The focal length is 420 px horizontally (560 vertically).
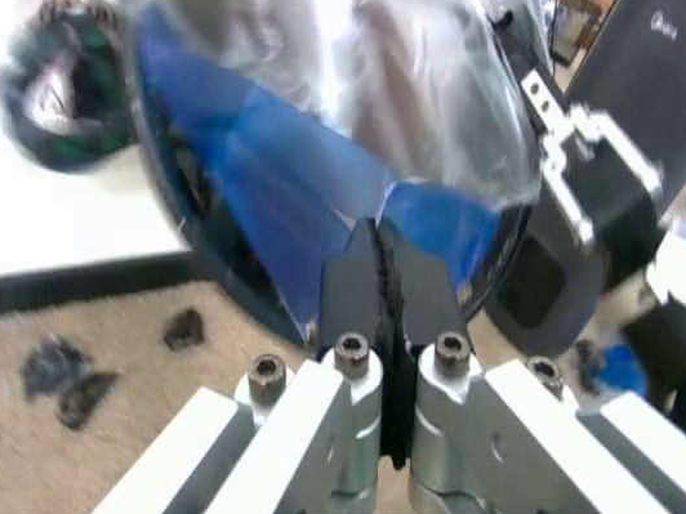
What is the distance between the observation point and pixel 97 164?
17.85 inches

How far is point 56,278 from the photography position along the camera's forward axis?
528 millimetres

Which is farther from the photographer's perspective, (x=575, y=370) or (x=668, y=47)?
(x=575, y=370)

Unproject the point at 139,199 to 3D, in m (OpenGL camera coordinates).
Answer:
(-0.261, 0.056, -0.535)

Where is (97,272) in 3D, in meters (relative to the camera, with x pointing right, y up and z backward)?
(-0.328, -0.015, -0.555)

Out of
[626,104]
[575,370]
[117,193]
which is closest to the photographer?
[117,193]

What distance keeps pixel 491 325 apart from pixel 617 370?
0.842 feet

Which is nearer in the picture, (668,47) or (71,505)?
(71,505)

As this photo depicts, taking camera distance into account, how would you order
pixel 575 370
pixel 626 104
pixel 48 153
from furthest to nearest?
1. pixel 575 370
2. pixel 626 104
3. pixel 48 153

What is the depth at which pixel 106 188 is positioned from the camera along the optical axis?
1.651 ft

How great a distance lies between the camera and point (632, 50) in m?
0.632

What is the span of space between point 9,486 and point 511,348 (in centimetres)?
78.8

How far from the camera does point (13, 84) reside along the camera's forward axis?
1.168 ft

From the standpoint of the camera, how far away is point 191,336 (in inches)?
23.66

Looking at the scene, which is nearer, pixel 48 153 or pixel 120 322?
pixel 48 153

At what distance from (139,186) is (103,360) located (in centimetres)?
17.4

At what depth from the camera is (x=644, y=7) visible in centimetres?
62.1

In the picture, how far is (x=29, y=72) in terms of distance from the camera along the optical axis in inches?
14.14

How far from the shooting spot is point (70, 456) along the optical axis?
0.461 meters

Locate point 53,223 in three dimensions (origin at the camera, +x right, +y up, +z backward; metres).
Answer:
(-0.345, 0.030, -0.492)

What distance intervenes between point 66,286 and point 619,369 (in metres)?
0.973

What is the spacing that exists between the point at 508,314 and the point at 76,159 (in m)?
0.747

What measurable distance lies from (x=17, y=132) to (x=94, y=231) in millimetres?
161
